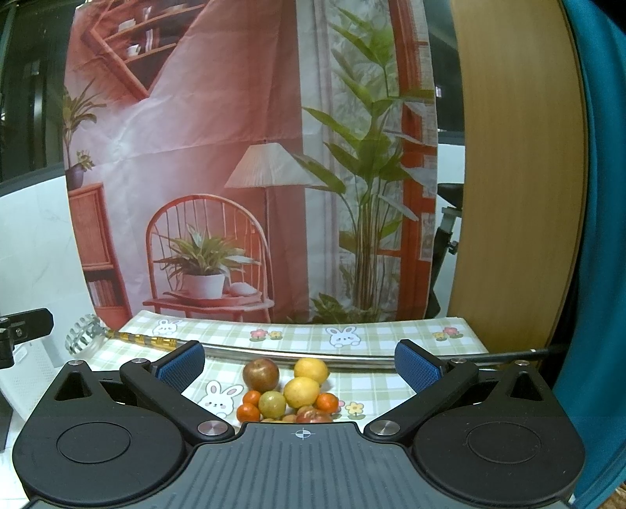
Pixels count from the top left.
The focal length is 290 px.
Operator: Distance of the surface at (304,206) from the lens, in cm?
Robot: 80.4 centimetres
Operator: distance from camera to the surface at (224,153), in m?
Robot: 0.748 metres
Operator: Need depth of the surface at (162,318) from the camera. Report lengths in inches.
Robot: 30.4 inches
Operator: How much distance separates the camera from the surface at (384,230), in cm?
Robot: 81.7 centimetres
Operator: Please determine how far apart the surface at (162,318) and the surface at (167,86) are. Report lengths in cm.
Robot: 68.5 centimetres
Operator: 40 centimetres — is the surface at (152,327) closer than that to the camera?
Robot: No
